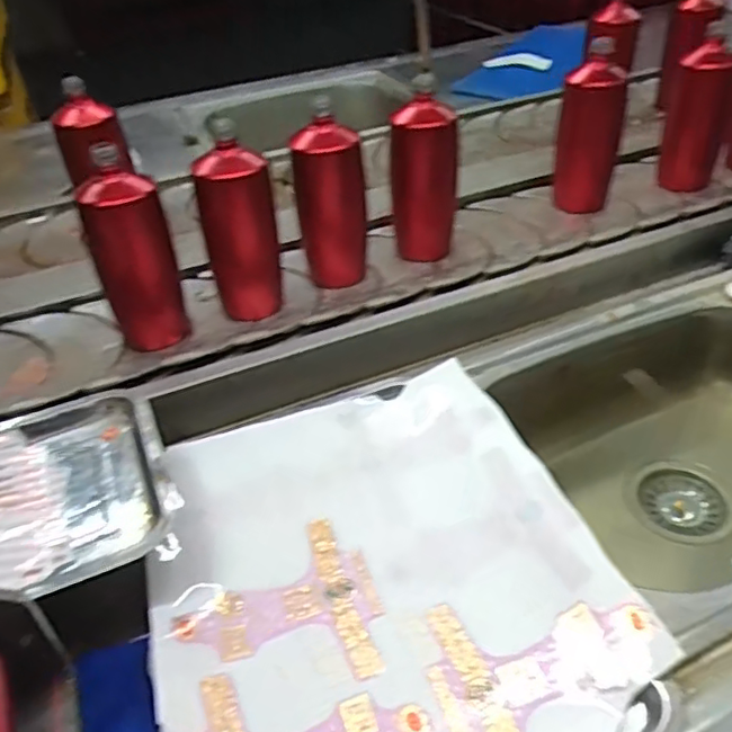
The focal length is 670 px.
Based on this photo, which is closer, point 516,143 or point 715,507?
point 715,507

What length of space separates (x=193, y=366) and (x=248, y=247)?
0.143 metres

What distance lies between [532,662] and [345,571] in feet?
0.480

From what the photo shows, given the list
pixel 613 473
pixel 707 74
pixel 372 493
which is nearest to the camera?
pixel 372 493

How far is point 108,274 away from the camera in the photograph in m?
0.686

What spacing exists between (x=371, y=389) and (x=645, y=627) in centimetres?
33.2

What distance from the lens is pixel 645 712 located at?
1.309 ft

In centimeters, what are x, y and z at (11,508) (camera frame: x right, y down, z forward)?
(-27.6, 11.1, 52.4)

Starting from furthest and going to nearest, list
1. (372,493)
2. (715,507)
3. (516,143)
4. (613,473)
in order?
(516,143) > (613,473) > (715,507) > (372,493)

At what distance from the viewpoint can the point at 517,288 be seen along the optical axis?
0.785 m

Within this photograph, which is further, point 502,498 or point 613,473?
point 613,473

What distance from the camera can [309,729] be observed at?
41.6cm

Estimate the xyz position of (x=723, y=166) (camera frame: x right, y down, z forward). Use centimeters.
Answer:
(52.2, -29.2, 98.2)

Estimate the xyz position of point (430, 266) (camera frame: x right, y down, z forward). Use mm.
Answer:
(80, -123, 831)

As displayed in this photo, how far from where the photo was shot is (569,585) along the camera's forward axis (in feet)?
1.516

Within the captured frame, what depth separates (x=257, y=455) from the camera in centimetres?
60.3

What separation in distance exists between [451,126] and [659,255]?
1.021 ft

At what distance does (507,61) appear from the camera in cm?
156.5

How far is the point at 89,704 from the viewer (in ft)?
1.435

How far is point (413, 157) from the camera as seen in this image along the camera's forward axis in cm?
78.6

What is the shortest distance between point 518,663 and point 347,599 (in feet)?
0.415

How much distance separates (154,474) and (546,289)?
506mm

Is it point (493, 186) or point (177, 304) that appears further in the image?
point (493, 186)
